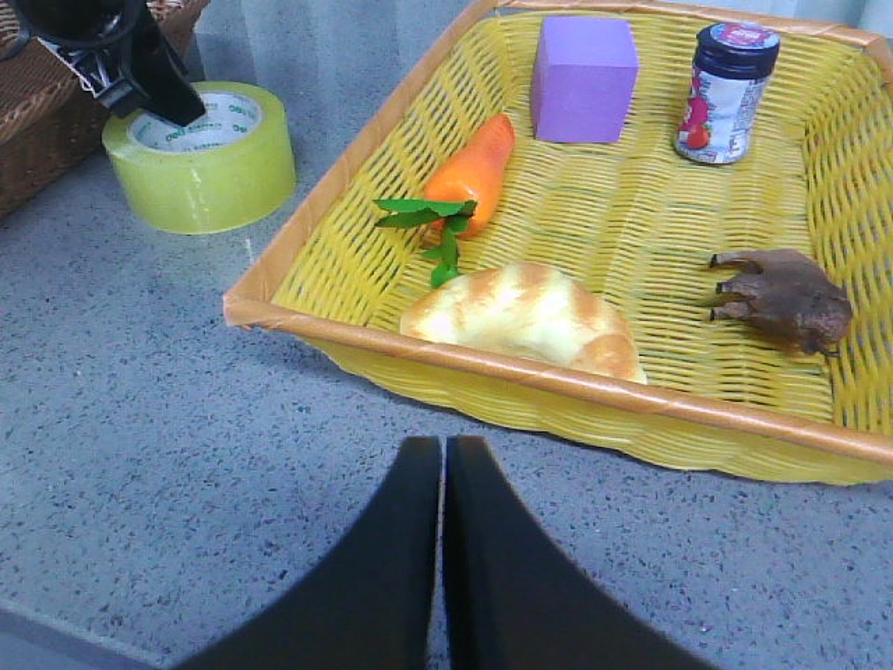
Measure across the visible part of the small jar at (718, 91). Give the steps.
Real span ≈ 4.2 cm
Opposite edges: (691, 85), (759, 100)
Span in pixels = sqrt((759 - 691)^2 + (100 - 85)^2) = 70 px
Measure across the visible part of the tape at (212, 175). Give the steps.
Real span ≈ 10.5 cm
Opposite edges: (126, 194), (286, 126)
Span in pixels = sqrt((286 - 126)^2 + (194 - 126)^2) = 174 px
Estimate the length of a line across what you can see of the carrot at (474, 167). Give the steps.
Real span ≈ 3.5 cm
Opposite edges: (458, 152), (500, 193)
Span in pixels = sqrt((500 - 458)^2 + (193 - 152)^2) = 59 px
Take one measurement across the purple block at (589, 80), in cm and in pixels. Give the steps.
Real span ≈ 6.6 cm
Opposite edges: (534, 75), (634, 85)
Span in pixels = sqrt((634 - 534)^2 + (85 - 75)^2) = 100 px
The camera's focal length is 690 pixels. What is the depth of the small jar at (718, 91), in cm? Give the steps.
Distance = focal length * real span / span in pixels = 690 * 4.2 / 70 = 41.4 cm
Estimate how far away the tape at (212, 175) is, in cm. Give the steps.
Distance = focal length * real span / span in pixels = 690 * 10.5 / 174 = 41.6 cm
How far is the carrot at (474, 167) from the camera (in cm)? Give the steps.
Distance = focal length * real span / span in pixels = 690 * 3.5 / 59 = 40.9 cm
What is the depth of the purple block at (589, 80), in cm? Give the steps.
Distance = focal length * real span / span in pixels = 690 * 6.6 / 100 = 45.5 cm
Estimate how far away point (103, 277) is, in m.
0.394
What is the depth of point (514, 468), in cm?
30.1
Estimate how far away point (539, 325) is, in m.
0.304
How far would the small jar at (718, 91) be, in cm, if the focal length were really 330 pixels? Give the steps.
Distance = focal length * real span / span in pixels = 330 * 4.2 / 70 = 19.8 cm
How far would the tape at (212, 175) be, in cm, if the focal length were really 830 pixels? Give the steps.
Distance = focal length * real span / span in pixels = 830 * 10.5 / 174 = 50.1 cm
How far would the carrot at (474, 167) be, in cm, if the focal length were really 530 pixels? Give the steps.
Distance = focal length * real span / span in pixels = 530 * 3.5 / 59 = 31.4 cm
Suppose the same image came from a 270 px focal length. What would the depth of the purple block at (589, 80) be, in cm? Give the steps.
Distance = focal length * real span / span in pixels = 270 * 6.6 / 100 = 17.8 cm
